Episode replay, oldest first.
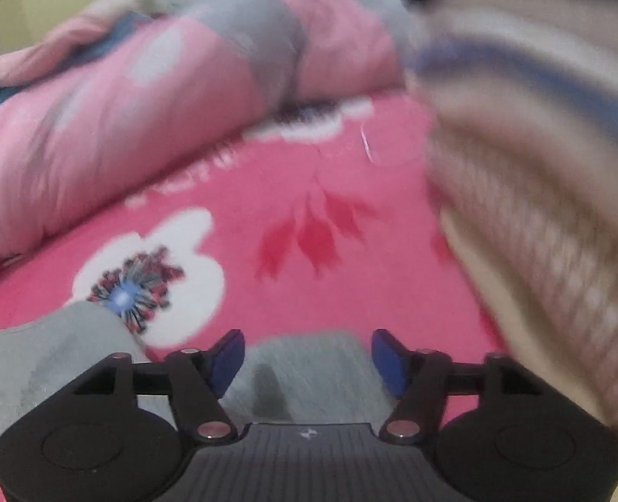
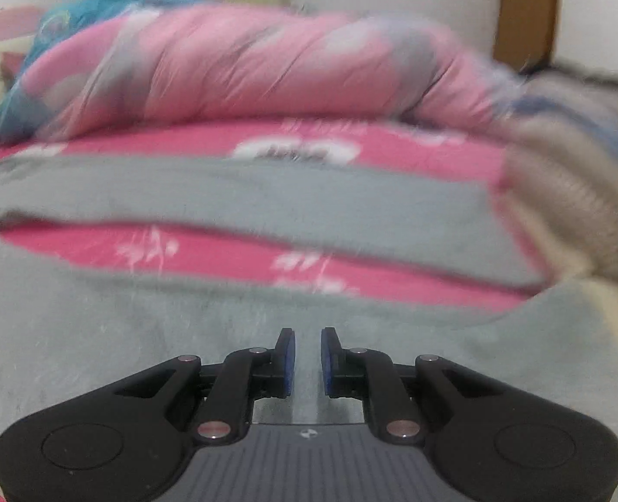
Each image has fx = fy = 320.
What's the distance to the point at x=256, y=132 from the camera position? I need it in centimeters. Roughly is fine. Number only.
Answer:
55
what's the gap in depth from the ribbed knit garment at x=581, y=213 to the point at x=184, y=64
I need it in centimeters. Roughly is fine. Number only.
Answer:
26
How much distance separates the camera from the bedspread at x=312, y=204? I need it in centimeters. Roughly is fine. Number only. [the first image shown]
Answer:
34
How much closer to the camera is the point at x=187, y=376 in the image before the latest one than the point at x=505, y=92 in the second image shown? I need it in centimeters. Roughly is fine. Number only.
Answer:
57
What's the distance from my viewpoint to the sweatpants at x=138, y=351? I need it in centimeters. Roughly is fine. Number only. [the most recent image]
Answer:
18
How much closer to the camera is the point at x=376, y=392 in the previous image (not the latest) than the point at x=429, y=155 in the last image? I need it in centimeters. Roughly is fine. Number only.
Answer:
38
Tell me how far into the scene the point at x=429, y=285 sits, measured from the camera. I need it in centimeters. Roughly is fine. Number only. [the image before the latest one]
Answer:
24
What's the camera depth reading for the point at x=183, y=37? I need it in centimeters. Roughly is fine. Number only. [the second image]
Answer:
48
